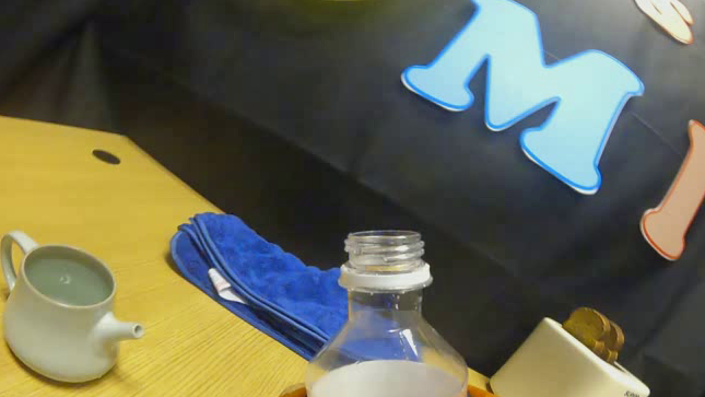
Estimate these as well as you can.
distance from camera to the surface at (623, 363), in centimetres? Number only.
43
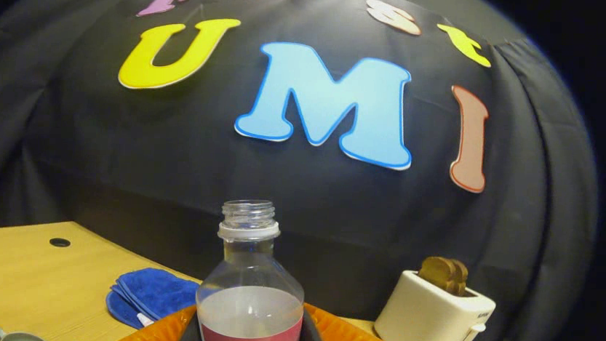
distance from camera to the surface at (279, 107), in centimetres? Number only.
46
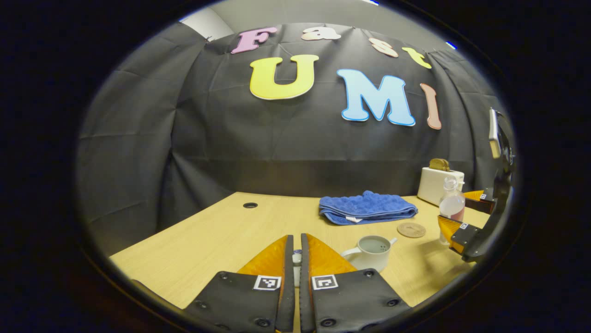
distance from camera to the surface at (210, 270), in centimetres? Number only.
17
